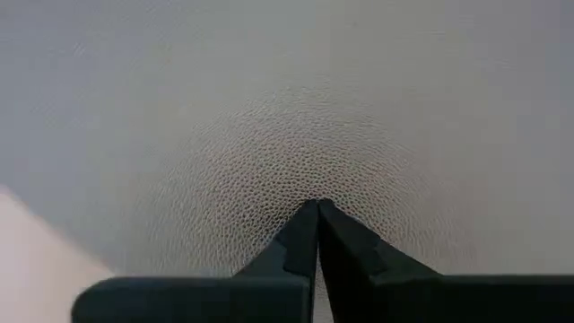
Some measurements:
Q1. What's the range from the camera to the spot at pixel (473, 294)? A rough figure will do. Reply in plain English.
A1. Its depth is about 3 cm.

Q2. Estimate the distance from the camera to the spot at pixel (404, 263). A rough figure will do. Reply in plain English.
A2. Its depth is about 6 cm.

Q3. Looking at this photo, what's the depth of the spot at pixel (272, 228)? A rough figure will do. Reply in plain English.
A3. About 10 cm from the camera.

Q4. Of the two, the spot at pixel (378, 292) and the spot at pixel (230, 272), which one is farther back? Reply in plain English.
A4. The farther one is the spot at pixel (230, 272).

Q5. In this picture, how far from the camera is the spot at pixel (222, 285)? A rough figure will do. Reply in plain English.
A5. It's about 3 cm away.

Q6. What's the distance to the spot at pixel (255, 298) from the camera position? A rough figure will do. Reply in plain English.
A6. Maybe 3 cm.

